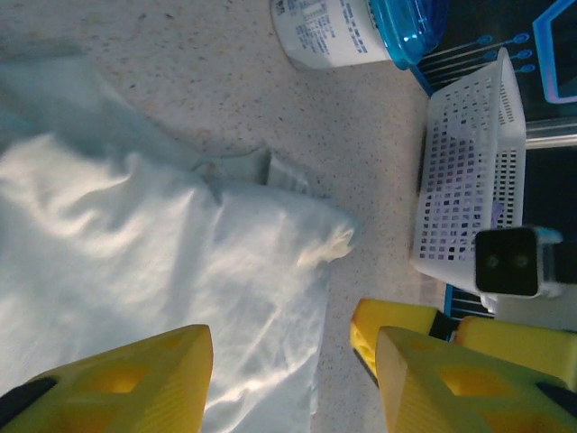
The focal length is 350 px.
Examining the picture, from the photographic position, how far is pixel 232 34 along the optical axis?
246mm

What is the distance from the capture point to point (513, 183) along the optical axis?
0.622 metres

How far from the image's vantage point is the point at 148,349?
7.5 cm

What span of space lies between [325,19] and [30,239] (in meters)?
0.216

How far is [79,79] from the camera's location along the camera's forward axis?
173 mm

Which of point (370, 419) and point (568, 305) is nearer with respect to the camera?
point (568, 305)

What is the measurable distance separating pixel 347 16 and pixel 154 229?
18.1 cm

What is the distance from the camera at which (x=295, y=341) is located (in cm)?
27.6

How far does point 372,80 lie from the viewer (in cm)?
40.7

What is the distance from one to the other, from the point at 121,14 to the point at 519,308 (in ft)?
0.915

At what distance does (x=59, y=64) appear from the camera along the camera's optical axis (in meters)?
0.166

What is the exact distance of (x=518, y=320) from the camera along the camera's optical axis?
20.2cm

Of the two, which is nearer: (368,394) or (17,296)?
(17,296)

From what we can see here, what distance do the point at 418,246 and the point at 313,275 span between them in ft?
0.868

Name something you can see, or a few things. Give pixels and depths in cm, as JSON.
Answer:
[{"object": "white lattice basket", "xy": [468, 171], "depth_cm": 45.3}, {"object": "folded white t-shirt", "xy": [135, 271], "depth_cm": 17.0}, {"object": "blue-lidded cup", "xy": [352, 32], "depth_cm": 23.3}]

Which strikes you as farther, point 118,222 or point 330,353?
point 330,353

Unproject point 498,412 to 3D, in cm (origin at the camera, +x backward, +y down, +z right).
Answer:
(-5.7, 3.2, 3.4)

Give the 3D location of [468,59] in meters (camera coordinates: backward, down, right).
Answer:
(-0.506, -0.227, 0.262)
